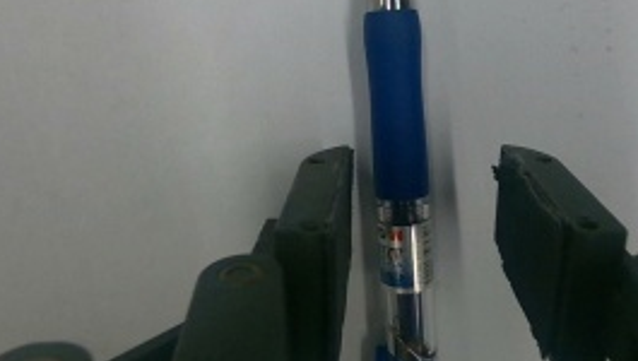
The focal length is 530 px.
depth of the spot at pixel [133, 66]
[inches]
4.3
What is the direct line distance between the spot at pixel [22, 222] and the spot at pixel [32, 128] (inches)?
0.8
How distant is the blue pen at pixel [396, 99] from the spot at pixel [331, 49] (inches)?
1.1
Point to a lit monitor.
not found
